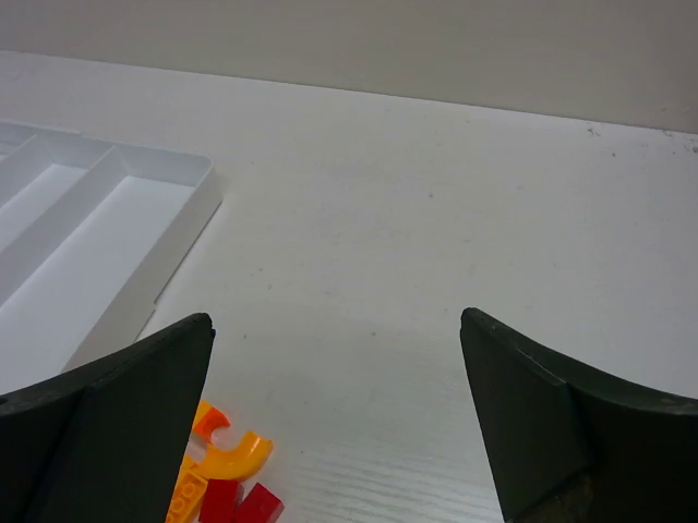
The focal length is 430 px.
Operator: Which side of the image centre has room free of the white tray at pixel <103, 218>, right or left?
Robot: right
Operator: Is the pixel column number of the white tray at pixel <103, 218> lower than that of the image's centre column?
Robot: yes
